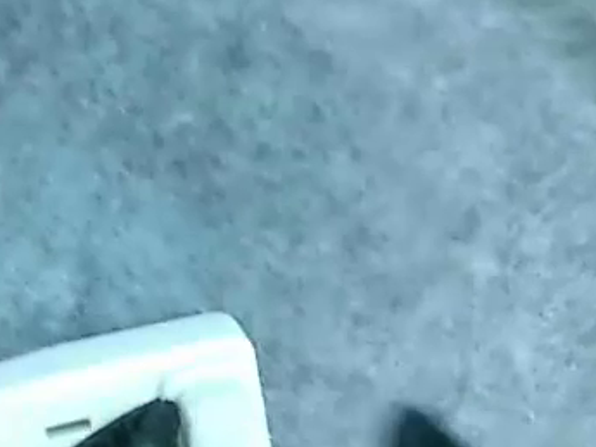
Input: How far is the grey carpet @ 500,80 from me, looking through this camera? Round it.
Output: About 0.13 meters
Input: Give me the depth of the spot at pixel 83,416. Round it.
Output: About 0.12 meters
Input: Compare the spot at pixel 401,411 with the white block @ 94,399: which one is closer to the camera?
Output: The white block @ 94,399
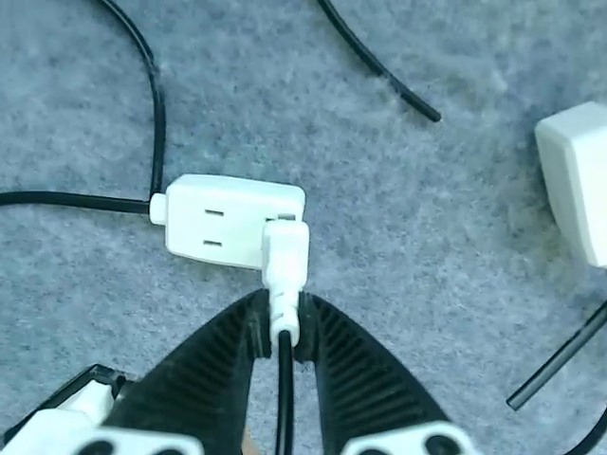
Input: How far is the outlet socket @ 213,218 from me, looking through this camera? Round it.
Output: About 0.15 meters
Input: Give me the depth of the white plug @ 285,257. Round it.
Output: About 0.13 meters
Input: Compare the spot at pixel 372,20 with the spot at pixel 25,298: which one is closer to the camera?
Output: The spot at pixel 372,20
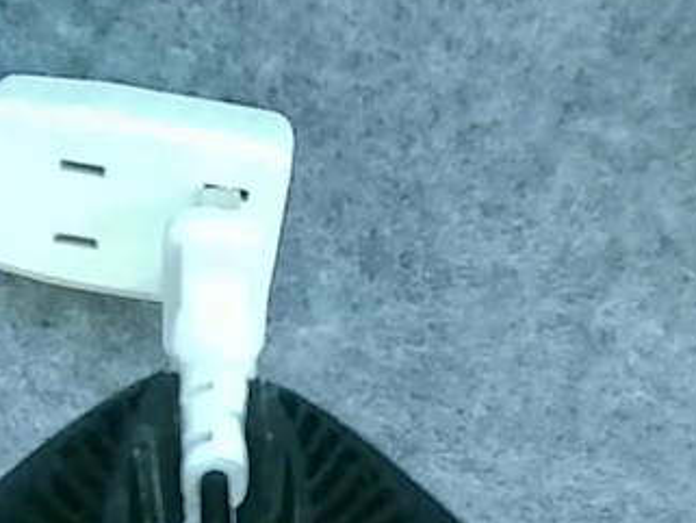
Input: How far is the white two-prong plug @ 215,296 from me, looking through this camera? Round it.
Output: About 0.13 meters
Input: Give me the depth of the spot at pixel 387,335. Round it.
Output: About 0.18 meters
